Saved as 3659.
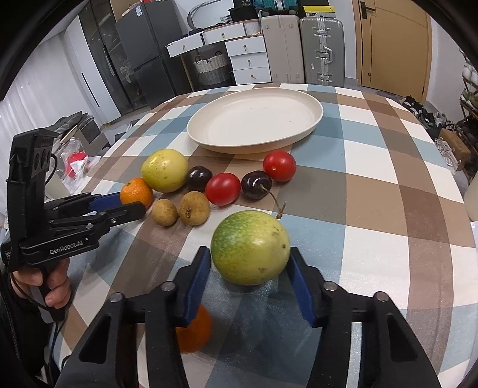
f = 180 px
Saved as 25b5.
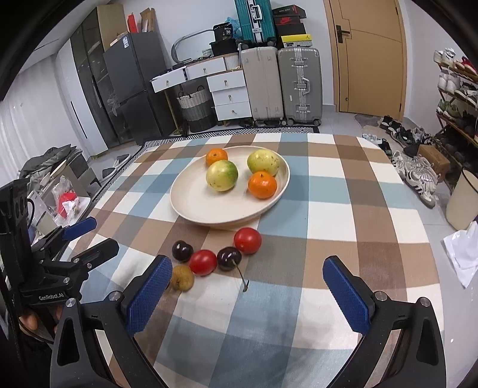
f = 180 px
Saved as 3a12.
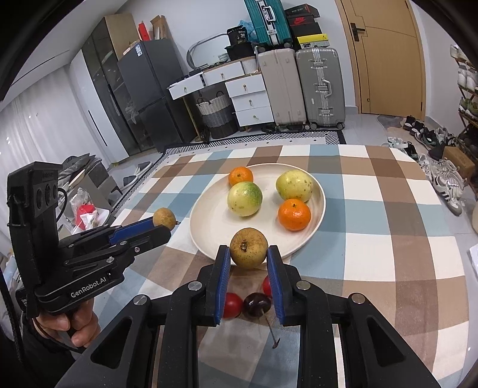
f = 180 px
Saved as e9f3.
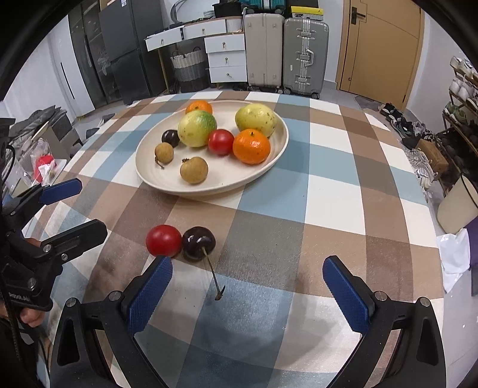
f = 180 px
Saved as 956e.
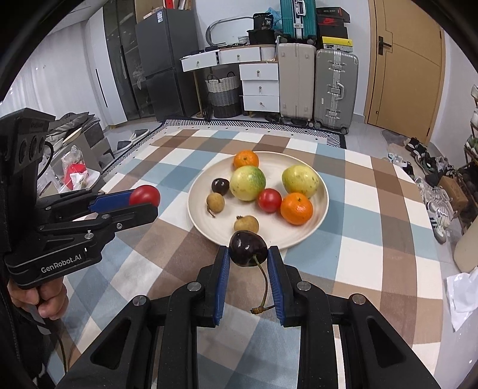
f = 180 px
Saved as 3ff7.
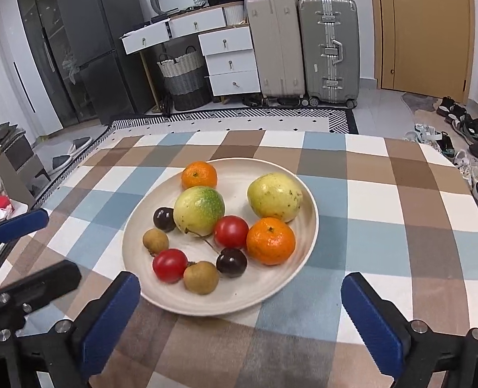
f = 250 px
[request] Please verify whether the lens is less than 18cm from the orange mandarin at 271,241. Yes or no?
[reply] No.
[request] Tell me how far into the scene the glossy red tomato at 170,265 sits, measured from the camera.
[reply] 24cm.
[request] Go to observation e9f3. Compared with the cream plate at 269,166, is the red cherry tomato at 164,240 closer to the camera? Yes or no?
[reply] Yes.
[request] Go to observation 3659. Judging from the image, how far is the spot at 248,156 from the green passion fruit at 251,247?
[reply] 17cm.
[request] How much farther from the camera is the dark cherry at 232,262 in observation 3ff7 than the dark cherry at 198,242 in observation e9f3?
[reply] 7cm.
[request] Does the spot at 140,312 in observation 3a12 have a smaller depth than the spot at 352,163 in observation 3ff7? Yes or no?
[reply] Yes.
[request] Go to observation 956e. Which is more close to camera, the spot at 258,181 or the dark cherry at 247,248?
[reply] The dark cherry at 247,248.
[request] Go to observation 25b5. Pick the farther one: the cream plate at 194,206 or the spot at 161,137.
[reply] The spot at 161,137.
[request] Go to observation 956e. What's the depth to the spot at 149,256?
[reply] 26cm.
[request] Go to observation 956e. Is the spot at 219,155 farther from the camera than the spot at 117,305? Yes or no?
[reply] Yes.
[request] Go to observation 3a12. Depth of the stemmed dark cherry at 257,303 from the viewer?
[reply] 19cm.
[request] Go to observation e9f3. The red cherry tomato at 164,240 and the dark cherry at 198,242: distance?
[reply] 3cm.
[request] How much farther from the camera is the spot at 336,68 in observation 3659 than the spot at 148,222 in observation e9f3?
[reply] 106cm.
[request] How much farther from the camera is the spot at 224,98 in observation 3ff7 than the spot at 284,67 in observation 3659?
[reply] 66cm.
